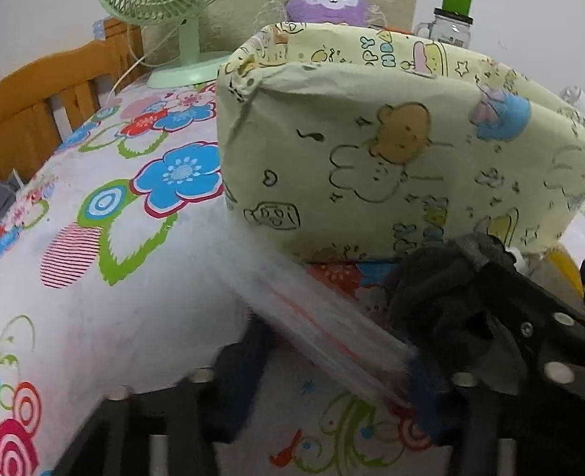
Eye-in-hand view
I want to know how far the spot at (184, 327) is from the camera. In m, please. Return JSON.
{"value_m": 0.127}
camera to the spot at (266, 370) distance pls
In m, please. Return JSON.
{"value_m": 0.113}
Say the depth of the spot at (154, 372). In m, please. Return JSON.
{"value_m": 0.111}
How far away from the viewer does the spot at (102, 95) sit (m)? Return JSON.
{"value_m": 0.519}
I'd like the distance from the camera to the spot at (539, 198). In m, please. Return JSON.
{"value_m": 0.108}
